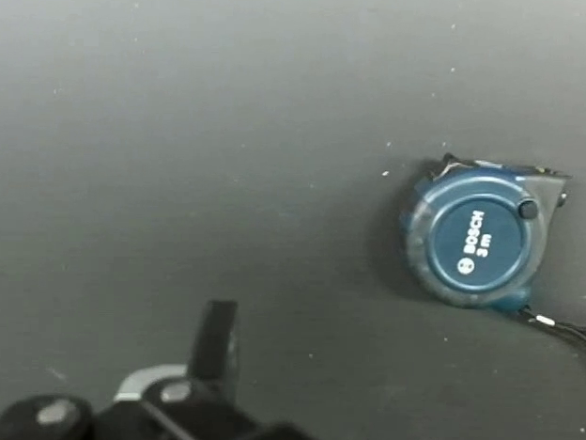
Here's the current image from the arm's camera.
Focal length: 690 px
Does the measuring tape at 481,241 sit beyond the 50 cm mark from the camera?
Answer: no
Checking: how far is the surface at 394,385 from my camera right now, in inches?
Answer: ~13.2 in
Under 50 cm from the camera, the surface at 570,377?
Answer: yes
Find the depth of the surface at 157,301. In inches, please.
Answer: ~13.2 in
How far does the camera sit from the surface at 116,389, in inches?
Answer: ~13.7 in
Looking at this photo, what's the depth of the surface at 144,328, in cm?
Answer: ~33.9 cm
